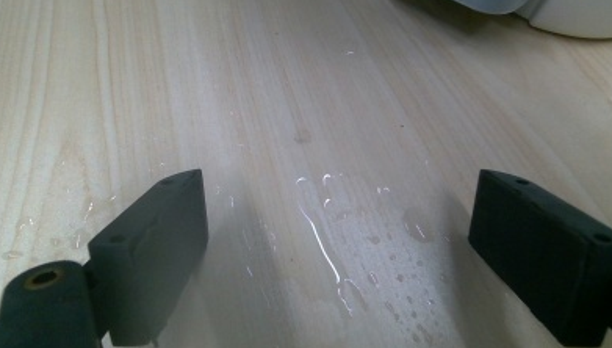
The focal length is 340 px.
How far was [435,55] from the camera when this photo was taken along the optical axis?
0.14 metres

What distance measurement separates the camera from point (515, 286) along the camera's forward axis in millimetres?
74

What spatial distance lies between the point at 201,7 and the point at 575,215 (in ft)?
0.52

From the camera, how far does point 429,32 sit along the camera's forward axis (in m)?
0.14

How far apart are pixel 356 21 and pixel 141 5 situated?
9.9 cm

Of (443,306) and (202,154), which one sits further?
(202,154)

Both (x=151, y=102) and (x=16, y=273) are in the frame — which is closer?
(x=16, y=273)

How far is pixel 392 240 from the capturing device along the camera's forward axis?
0.10 m

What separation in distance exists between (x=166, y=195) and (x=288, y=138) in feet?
0.18

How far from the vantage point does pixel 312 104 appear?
12.6 centimetres

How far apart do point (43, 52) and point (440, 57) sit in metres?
0.17

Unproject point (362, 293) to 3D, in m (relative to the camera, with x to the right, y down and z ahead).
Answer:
(0.016, 0.033, 0.094)

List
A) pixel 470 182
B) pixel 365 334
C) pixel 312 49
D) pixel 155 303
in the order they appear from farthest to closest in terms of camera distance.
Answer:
pixel 312 49 > pixel 470 182 > pixel 365 334 > pixel 155 303

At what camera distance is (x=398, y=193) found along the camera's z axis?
108 mm

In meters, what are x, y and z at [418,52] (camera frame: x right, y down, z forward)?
(0.046, -0.050, 0.138)

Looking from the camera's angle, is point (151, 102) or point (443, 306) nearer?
point (443, 306)

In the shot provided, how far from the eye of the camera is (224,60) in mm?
138

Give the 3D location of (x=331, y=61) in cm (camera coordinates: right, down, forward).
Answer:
(1.0, -4.5, 13.6)

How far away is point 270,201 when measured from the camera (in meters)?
0.11

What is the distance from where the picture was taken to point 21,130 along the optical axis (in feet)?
0.40

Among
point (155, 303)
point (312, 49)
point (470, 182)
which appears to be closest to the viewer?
point (155, 303)

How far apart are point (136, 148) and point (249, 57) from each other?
5.6cm

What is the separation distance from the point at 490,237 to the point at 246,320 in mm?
66
